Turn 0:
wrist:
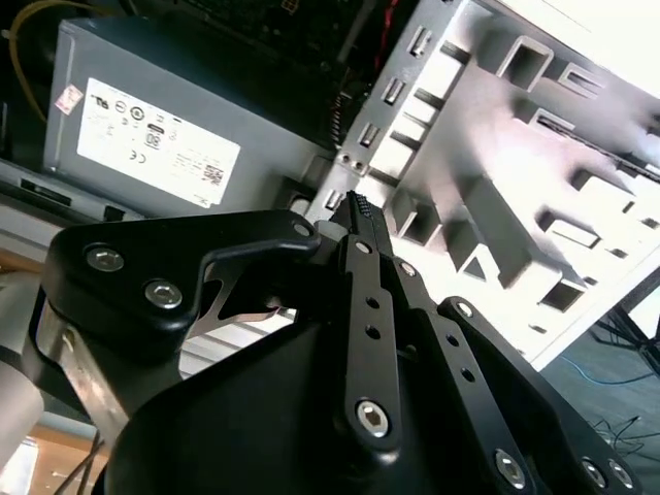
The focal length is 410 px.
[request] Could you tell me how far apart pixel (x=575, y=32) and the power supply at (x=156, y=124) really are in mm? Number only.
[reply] 313
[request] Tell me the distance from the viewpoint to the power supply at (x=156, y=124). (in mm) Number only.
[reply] 205
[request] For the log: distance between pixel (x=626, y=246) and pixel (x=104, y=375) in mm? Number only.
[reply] 482
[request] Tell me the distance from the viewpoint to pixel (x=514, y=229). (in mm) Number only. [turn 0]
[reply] 293
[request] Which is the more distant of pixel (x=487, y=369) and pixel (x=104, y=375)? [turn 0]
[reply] pixel (x=487, y=369)
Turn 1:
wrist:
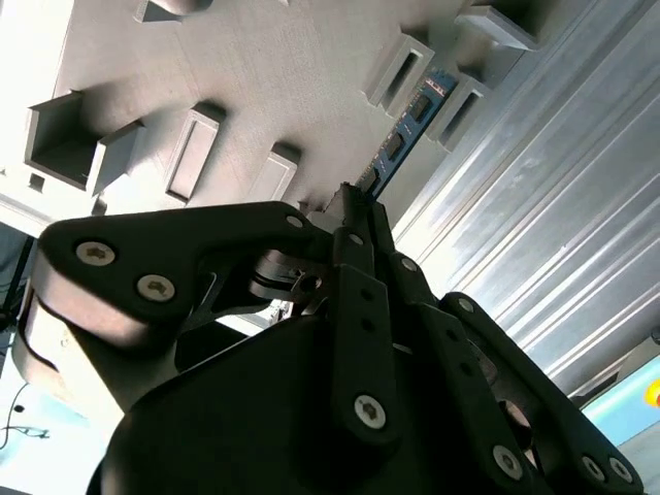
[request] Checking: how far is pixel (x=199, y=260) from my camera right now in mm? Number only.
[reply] 88
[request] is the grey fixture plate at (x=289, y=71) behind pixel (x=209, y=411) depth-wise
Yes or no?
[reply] yes
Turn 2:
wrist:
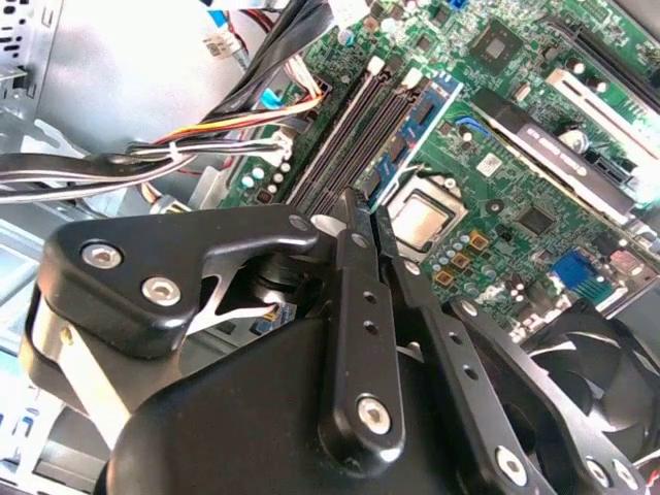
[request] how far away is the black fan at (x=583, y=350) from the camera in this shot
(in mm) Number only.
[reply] 236
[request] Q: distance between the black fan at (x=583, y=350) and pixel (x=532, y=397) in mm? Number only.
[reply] 174
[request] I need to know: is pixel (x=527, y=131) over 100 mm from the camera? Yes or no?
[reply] yes
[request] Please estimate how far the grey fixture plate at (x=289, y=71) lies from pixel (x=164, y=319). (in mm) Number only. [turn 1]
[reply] 178
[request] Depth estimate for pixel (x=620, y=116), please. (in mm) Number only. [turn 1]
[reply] 228
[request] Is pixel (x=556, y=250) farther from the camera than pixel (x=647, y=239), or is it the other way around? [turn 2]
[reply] pixel (x=556, y=250)
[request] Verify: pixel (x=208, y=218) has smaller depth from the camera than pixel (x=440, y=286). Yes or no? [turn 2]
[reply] yes
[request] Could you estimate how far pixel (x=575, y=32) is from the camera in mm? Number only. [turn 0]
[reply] 310
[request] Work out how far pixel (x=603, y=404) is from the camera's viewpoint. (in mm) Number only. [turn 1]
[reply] 293
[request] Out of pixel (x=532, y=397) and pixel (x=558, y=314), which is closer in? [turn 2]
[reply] pixel (x=532, y=397)
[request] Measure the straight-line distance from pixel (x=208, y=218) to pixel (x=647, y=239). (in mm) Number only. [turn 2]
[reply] 216
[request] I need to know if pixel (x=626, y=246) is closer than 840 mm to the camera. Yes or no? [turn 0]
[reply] yes
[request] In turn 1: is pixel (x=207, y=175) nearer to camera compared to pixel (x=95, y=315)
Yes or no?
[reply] no
